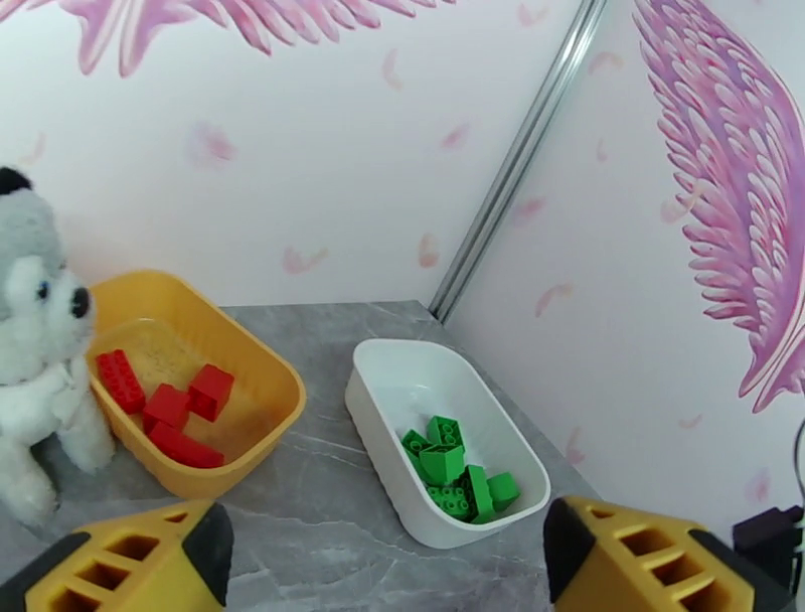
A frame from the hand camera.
[INFO] the yellow container at (x=272, y=372) L/R of the jaws: left
[INFO] the white container at (x=403, y=383) left-right relation to gripper: right
[INFO] forward reach from the gripper tips to the plush husky: 8.0 centimeters
[INFO] side offset from the jaws to the plush husky: left 19.7 centimeters
[INFO] remaining stroke from the gripper tips to the yellow container at (x=272, y=372): 26.0 centimeters
[INFO] measured depth of the white container at (x=403, y=383): 52.0 centimeters
